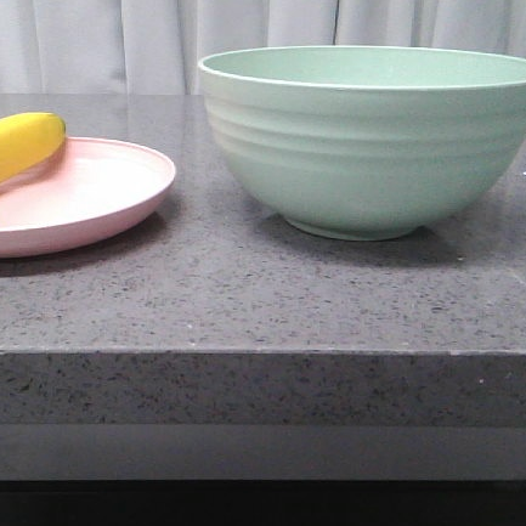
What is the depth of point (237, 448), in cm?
29.6
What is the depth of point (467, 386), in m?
0.256
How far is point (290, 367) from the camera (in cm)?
25.3
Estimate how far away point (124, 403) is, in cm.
26.1
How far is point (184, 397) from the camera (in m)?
0.260
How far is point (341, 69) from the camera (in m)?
0.447
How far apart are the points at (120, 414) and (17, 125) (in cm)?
24.7
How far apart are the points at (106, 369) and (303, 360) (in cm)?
8.3
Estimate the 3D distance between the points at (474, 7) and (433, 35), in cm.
5.8
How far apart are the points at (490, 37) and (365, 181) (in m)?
0.656
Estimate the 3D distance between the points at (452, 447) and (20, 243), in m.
0.238
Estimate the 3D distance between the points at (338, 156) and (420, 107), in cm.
4.2
